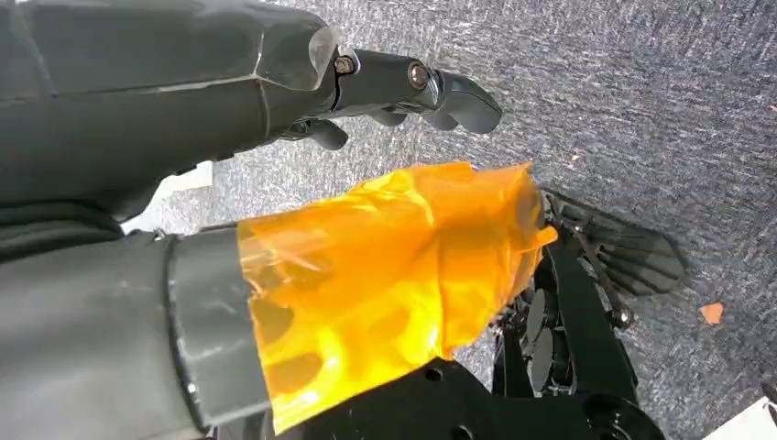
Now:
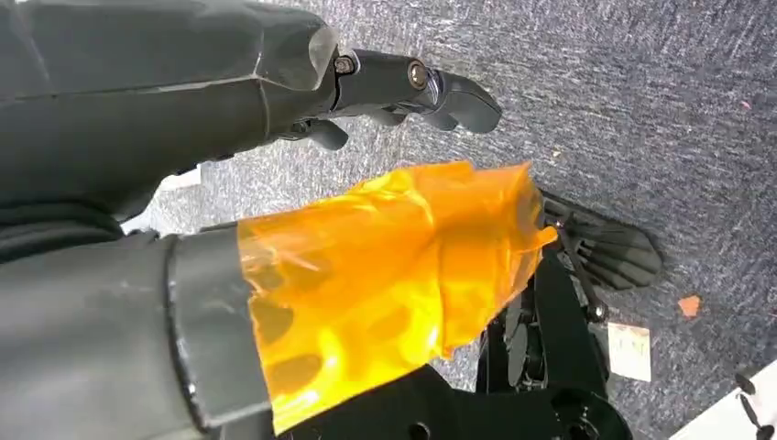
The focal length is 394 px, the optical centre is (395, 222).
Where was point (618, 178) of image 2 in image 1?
[638, 182]
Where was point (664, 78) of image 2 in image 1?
[688, 82]
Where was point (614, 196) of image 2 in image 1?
[634, 201]
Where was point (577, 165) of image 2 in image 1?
[596, 169]
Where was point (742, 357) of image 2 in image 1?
[768, 367]
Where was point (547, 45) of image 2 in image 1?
[567, 48]
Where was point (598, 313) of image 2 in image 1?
[624, 318]
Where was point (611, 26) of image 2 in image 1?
[634, 29]
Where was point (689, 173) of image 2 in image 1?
[713, 178]
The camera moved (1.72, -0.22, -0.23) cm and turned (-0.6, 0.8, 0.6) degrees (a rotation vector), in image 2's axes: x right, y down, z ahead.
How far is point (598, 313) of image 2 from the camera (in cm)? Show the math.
Match in image 1: (624, 318)
Lens distortion: small
Without the rotation = (624, 318) rotated by (0.6, -0.8, -0.6) degrees = (617, 311)
Shift in x = 617 - 598 = 19 px
Pixels from centre = 617 - 395 = 222 px
Depth = (focal length · move right - pixels from centre · move ahead) / shift = (394 · 1.72 - 222 · (-0.23)) / 19 = (677.68 - (-51.06)) / 19 = 728.74 / 19 = 38.4 cm
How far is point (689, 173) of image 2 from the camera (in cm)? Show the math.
Match in image 1: (713, 178)
Lens distortion: small
Without the rotation = (713, 178) rotated by (0.6, -0.8, -0.6) degrees = (704, 171)
Shift in x = 704 - 689 = 15 px
Pixels from centre = 704 - 395 = 309 px
Depth = (focal length · move right - pixels from centre · move ahead) / shift = (394 · 1.72 - 309 · (-0.23)) / 15 = (677.68 - (-71.07)) / 15 = 748.75 / 15 = 49.9 cm
